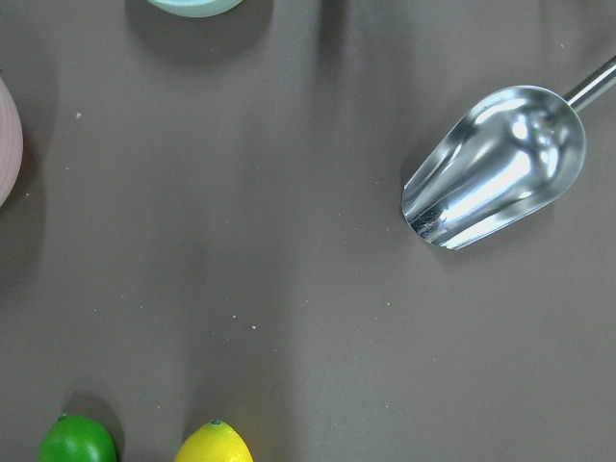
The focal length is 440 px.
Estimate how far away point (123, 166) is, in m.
0.398
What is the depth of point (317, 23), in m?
0.400
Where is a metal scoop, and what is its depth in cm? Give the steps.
Location: (514, 153)
Edge pixels: (488, 95), (545, 204)
Size in the image = sqrt((545 - 488)**2 + (204 - 95)**2) = 123 px
True size ~ 9.9 cm
Depth = focal length * true size / size in the image = 440 * 9.9 / 123 = 35.4 cm
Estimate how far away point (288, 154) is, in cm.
39.5
